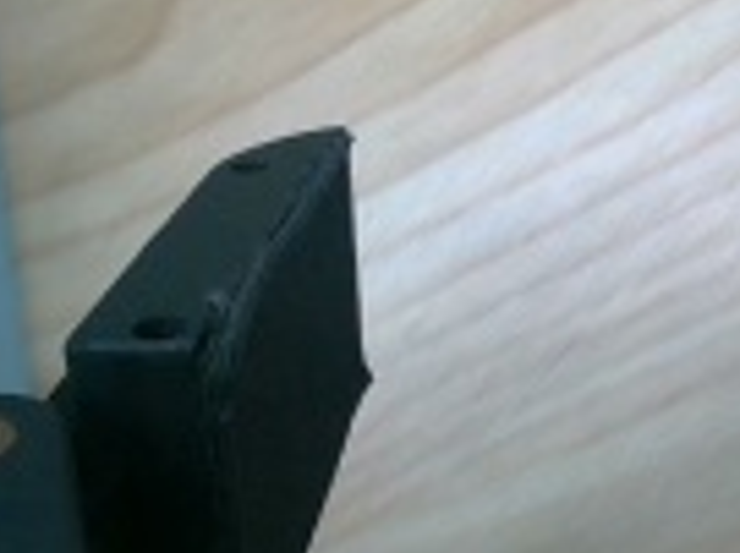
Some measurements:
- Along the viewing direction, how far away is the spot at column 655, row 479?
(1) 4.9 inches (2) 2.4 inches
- 1
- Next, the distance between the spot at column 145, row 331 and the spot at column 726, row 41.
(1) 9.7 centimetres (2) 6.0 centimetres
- 1
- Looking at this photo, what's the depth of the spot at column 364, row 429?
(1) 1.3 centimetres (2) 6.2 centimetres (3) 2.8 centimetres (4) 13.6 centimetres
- 4
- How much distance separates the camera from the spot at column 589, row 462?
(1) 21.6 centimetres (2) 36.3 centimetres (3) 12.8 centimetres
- 3
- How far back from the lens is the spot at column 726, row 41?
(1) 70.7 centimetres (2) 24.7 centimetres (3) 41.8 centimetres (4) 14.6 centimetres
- 4
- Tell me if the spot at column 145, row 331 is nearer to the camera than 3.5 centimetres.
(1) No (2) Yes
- 1
